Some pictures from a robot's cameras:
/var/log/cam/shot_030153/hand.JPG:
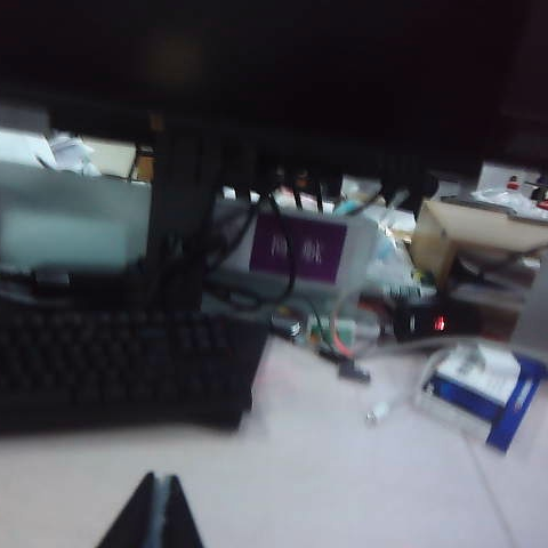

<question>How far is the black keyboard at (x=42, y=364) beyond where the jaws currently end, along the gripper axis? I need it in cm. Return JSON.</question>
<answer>{"result_cm": 32.2}</answer>
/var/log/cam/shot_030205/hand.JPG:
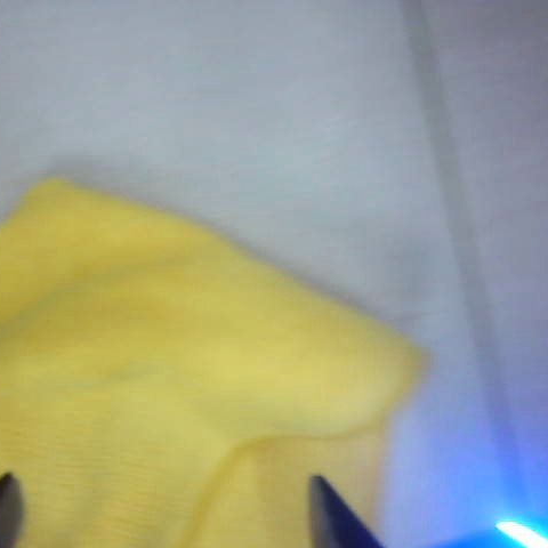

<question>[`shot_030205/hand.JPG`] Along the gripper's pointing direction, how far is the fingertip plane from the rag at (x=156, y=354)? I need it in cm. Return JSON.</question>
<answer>{"result_cm": 9.0}</answer>
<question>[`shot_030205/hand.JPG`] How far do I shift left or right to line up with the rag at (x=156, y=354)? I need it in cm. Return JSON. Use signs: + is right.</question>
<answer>{"right_cm": -1.2}</answer>
